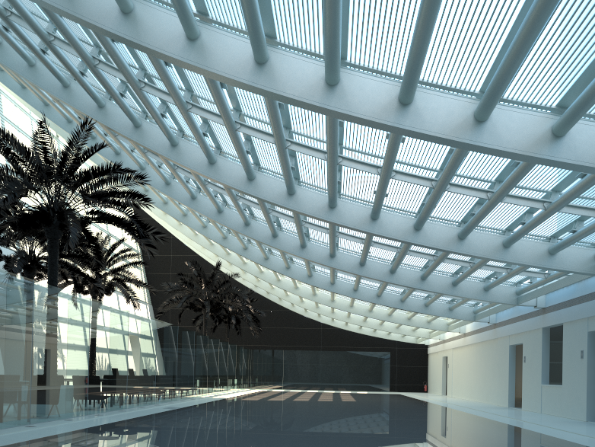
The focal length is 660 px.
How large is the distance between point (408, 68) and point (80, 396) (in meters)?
9.98

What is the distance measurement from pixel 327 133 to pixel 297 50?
1756 mm

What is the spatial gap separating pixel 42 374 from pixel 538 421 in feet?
37.9

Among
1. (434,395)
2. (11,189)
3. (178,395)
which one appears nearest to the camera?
(11,189)

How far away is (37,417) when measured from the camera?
464 inches

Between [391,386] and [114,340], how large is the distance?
1209 inches

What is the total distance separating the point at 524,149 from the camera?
8.65m

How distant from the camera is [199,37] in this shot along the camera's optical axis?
9.21 m

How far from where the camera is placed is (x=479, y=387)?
28418 mm

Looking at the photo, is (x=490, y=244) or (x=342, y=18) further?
(x=490, y=244)

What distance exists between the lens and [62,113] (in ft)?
71.1

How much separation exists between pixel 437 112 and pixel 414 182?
3241mm

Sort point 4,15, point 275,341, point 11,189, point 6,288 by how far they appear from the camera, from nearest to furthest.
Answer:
point 6,288 → point 4,15 → point 11,189 → point 275,341

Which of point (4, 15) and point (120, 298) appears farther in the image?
point (120, 298)

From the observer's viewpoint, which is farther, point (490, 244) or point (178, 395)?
point (178, 395)

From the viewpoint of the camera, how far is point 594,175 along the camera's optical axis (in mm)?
9732

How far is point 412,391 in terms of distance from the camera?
143 ft

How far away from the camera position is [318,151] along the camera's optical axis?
1219cm

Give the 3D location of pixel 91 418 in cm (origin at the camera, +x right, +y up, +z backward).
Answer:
(-437, -406, -1345)

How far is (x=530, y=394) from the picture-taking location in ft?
68.7

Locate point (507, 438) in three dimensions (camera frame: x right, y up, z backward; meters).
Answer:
(3.79, -3.82, -11.56)

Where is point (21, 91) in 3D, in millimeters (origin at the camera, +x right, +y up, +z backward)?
(-8962, 4177, -22638)

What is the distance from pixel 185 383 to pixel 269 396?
7.84 meters
